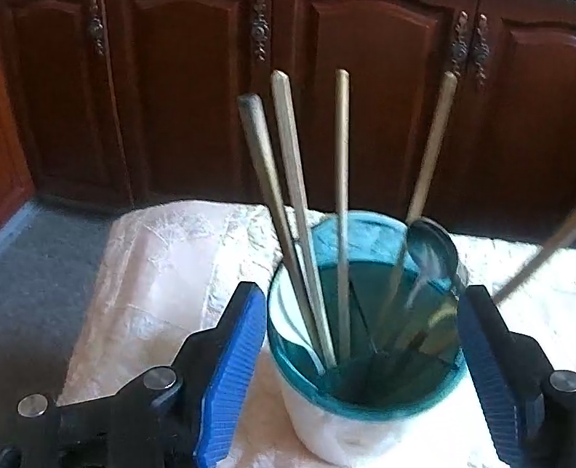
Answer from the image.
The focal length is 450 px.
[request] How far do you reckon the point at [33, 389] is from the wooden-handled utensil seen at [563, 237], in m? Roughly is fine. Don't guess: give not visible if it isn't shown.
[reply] 1.03 m
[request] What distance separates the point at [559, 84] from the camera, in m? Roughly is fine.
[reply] 0.75 m
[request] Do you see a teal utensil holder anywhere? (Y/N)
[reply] Y
